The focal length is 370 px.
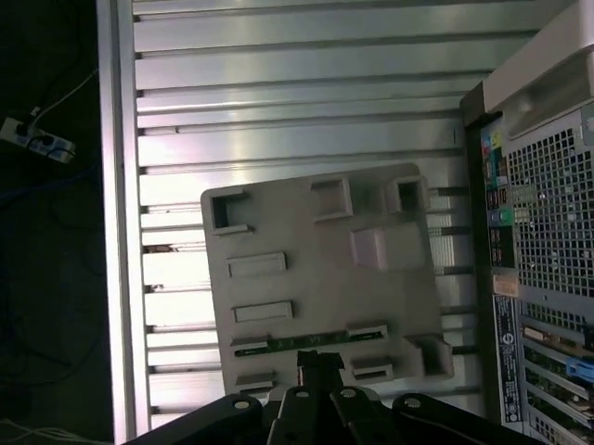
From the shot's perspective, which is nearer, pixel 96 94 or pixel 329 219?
pixel 329 219

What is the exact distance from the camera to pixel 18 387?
1.150 metres

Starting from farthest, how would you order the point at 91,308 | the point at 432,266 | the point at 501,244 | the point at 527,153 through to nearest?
the point at 91,308 > the point at 432,266 > the point at 501,244 > the point at 527,153

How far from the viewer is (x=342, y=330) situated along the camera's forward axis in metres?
0.353

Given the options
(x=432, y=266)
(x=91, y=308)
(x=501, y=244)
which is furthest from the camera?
(x=91, y=308)

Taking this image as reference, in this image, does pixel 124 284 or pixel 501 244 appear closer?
pixel 501 244

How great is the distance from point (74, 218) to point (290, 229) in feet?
3.503

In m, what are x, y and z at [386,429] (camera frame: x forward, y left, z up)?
(0.093, -0.023, -0.052)

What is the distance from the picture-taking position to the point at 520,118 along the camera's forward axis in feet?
0.964

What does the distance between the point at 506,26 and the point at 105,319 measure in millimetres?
1232

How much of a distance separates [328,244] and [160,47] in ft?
0.865

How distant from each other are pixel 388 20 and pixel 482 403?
39.6 centimetres

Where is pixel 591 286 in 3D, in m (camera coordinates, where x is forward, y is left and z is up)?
(0.231, -0.189, -0.037)

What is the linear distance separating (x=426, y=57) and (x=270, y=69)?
159mm

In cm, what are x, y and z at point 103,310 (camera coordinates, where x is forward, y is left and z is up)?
(115.3, 60.6, -26.0)

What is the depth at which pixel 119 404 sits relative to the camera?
35.8cm

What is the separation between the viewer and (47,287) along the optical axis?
1155 mm

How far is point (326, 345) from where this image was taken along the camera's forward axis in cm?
34.9

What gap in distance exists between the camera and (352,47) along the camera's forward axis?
37.3 centimetres

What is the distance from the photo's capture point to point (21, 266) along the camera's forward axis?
115.7 centimetres

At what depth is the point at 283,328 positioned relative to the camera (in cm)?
35.3

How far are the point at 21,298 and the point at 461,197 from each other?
1.325 meters

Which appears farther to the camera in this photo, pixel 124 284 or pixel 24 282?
pixel 24 282
